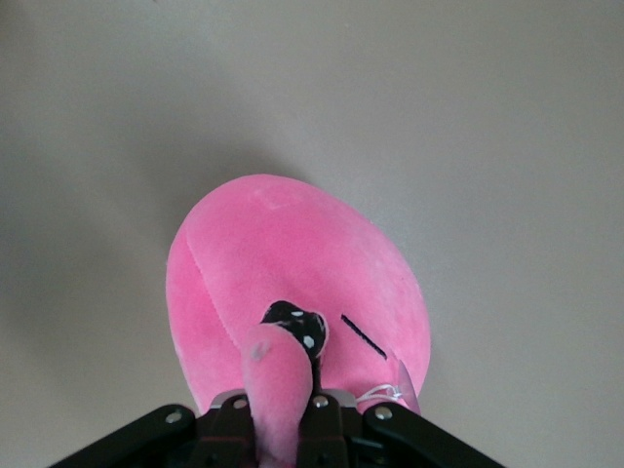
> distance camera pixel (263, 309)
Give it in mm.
Roughly 236 mm from the viewpoint.
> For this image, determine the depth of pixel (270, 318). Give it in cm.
Close to 17.3 cm.
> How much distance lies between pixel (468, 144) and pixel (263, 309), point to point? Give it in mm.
Approximately 244 mm.
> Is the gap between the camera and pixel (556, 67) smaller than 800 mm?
Yes.
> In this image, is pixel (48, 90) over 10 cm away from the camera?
Yes.
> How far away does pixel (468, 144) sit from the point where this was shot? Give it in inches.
About 13.7 in.
